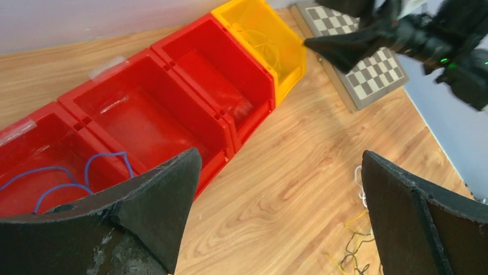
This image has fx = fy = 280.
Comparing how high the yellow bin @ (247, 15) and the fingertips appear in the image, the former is higher.
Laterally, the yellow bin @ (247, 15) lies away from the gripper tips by 2.6 inches left.
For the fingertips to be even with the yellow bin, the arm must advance 16.3 inches.
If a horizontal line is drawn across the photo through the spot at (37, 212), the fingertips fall above it.
